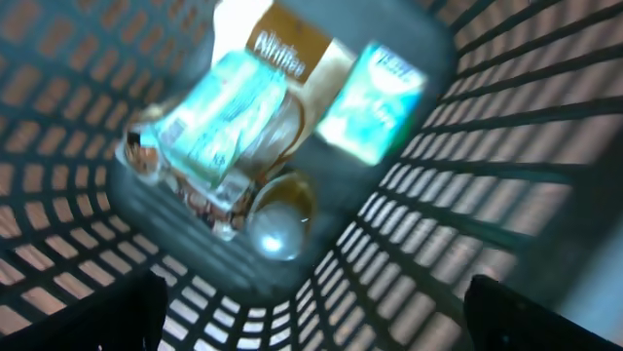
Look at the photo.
What's the z-distance of the point at column 504, row 175 from the camera?
168 mm
Compute the depth of the blurred packets at column 219, row 122 in camera coordinates.
269 mm
At what distance from the camera does the point at column 235, row 269 appear?
338 mm
So how far away from us is the point at column 482, row 255 in this picture?
146 mm
